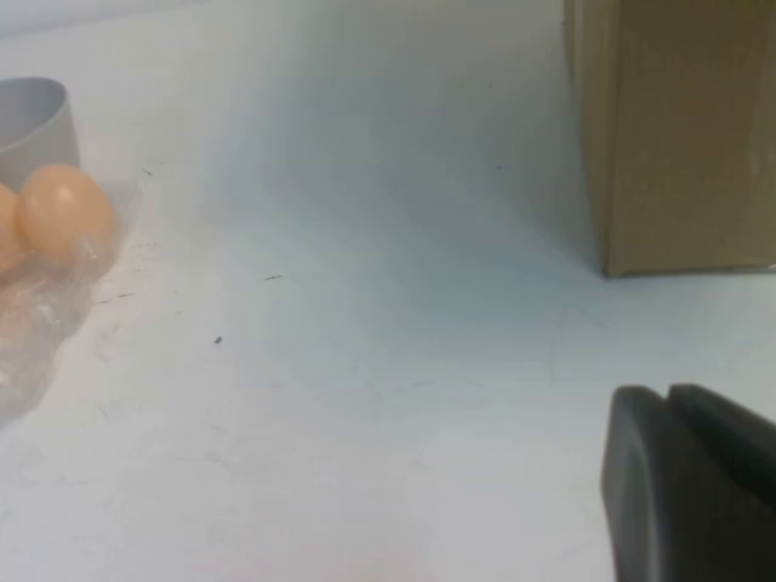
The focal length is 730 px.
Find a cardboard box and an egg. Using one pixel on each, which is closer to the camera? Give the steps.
Cardboard box: at (674, 75), depth ≈ 25.8 cm
Egg: at (66, 211), depth ≈ 37.7 cm
Comparison: 25.8 < 37.7
Closer: cardboard box
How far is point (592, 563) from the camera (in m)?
0.233
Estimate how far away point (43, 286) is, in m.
0.381
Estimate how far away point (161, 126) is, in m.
0.524
